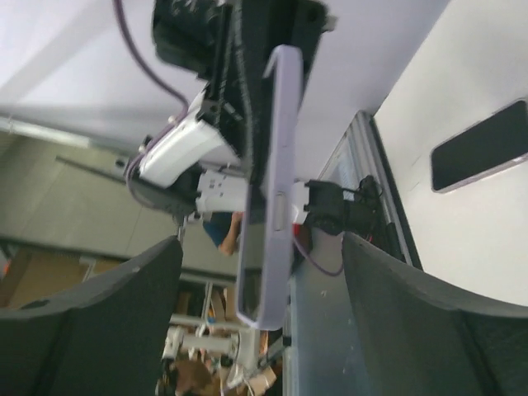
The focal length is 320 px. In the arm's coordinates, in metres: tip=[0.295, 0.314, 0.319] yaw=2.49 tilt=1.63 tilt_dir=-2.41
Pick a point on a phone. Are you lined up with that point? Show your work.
Phone: at (266, 233)
Spot straight below the gripper: (270, 241)
Gap right in the image ≈ 0.001 m
Gap up in the image ≈ 0.005 m
Image right, in the arm's axes = (cos(yaw), sin(yaw)) = (cos(2.49), sin(2.49)) = (-0.795, 0.606)
Image up, in the arm's axes = (-sin(yaw), cos(yaw)) = (-0.606, -0.795)
Move = gap right · image right + gap up · image up = 0.001 · (-0.795, 0.606) + 0.005 · (-0.606, -0.795) = (-0.004, -0.003) m
New position = tip + move = (0.295, 0.314) + (-0.004, -0.003) = (0.291, 0.311) m
Distance to move = √((-0.004)² + (-0.003)²) = 0.005 m
Lined up (within 0.02 m)? 0.005 < 0.02, so yes
